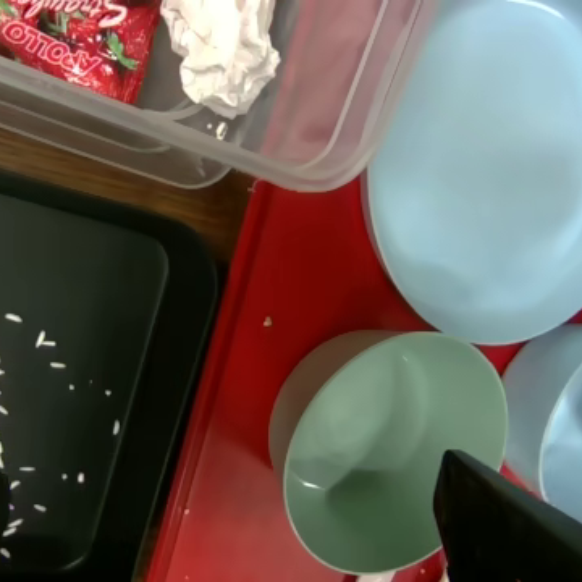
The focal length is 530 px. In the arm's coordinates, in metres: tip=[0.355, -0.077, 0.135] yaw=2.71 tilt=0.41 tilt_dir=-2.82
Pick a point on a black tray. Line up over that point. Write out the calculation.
Black tray: pixel (109, 277)
Where the gripper would land: (120, 312)
Offset right in the image ≈ -0.004 m
Offset up in the image ≈ 0.017 m
Image right, in the arm's axes = (cos(yaw), sin(yaw)) = (cos(2.71), sin(2.71)) = (-0.908, 0.418)
Image up, in the arm's axes = (-sin(yaw), cos(yaw)) = (-0.418, -0.908)
Move = offset right × image right + offset up × image up = -0.004 × (-0.908, 0.418) + 0.017 × (-0.418, -0.908) = (-0.003, -0.017) m
New position = tip + move = (0.355, -0.077) + (-0.003, -0.017) = (0.352, -0.094) m
Length of the move = √((-0.003)² + (-0.017)²) = 0.017 m
Already lined up (within 0.02 m)? 0.017 < 0.02, so yes
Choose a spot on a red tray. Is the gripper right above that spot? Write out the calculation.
Red tray: pixel (254, 324)
Where the gripper would land: (120, 312)
Offset right in the image ≈ 0.063 m
Offset up in the image ≈ -0.008 m
Image right, in the arm's axes = (cos(yaw), sin(yaw)) = (cos(2.71), sin(2.71)) = (-0.908, 0.418)
Image up, in the arm's axes = (-sin(yaw), cos(yaw)) = (-0.418, -0.908)
Move = offset right × image right + offset up × image up = 0.063 × (-0.908, 0.418) + (-0.008) × (-0.418, -0.908) = (-0.054, 0.034) m
New position = tip + move = (0.355, -0.077) + (-0.054, 0.034) = (0.301, -0.043) m
Length of the move = √((-0.054)² + 0.034²) = 0.064 m
Lined up (within 0.02 m)? 0.064 ≥ 0.02, so no
